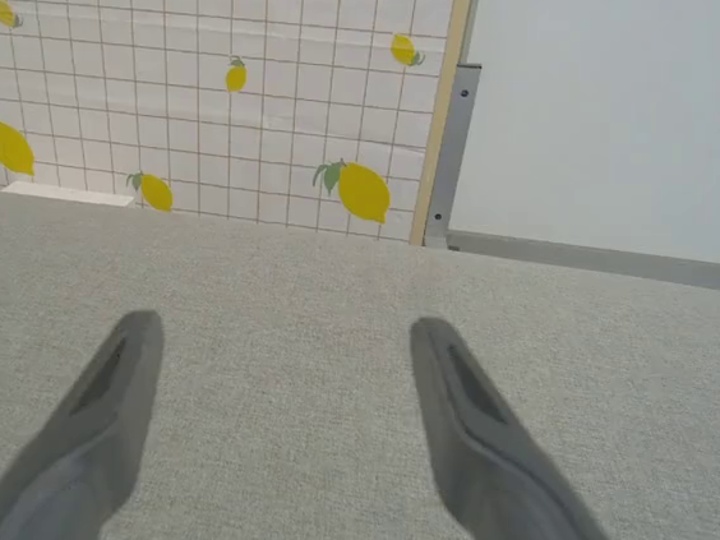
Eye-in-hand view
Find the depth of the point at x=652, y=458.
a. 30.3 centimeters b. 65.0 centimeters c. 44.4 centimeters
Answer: a
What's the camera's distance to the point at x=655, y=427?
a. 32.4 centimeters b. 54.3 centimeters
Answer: a
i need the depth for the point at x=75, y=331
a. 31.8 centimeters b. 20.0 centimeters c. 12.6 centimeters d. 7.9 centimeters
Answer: a
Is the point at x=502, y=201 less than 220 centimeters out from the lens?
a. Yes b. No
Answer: a
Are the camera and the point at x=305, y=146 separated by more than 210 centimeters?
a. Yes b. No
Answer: b
